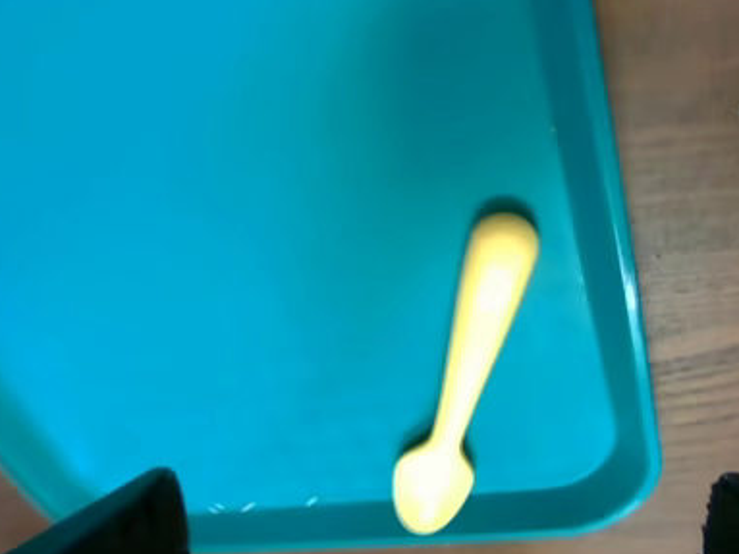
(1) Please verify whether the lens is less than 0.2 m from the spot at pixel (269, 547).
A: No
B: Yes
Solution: A: No
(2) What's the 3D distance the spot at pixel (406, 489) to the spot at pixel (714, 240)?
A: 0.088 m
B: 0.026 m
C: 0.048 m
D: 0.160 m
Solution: D: 0.160 m
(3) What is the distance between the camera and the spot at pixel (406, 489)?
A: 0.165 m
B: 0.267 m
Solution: B: 0.267 m
